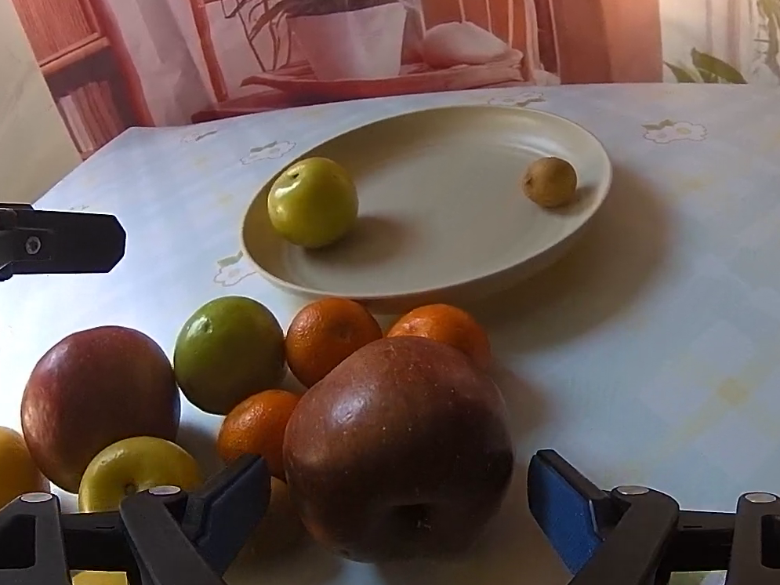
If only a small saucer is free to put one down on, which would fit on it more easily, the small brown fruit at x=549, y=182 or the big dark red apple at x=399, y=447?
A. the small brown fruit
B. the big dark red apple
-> A
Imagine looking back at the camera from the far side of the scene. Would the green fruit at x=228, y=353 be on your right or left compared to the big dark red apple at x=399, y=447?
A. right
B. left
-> A
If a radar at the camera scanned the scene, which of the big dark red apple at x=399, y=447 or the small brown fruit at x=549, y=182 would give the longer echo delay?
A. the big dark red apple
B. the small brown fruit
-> B
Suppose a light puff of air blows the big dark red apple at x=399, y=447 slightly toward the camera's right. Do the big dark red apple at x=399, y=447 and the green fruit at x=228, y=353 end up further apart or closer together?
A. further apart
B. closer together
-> A
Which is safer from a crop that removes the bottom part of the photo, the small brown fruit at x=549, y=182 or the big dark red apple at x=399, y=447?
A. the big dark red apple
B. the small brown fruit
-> B
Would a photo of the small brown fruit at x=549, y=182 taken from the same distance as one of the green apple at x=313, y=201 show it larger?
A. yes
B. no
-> B
